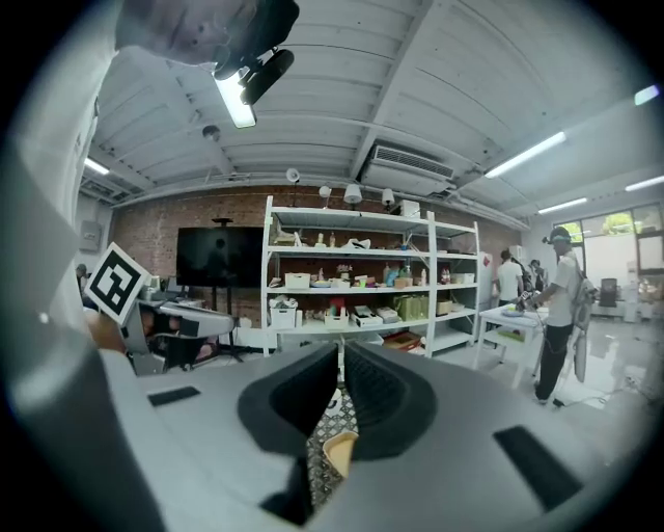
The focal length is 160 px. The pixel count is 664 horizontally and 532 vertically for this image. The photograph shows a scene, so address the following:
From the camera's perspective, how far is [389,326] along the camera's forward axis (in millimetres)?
1663

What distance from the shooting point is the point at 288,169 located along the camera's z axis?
1.500m

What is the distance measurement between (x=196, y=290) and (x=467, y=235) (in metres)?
4.984

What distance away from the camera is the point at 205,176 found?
82.92 inches

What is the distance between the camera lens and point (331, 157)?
2054 mm

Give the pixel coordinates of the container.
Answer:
[338,452]

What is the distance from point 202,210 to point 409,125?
10.285 feet

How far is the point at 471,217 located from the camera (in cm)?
283.0

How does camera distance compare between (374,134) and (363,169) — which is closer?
(374,134)

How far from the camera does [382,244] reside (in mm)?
2351

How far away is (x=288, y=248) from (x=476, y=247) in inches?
108.58

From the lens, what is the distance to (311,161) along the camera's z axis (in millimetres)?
2138

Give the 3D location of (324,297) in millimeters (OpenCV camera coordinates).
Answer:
(-184, 475, 2167)

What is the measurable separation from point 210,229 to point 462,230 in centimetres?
343.5

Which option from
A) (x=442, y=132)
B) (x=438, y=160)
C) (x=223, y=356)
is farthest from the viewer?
(x=438, y=160)

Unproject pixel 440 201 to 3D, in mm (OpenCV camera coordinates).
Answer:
(1927, -1177, 2503)

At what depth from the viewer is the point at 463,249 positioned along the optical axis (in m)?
2.665
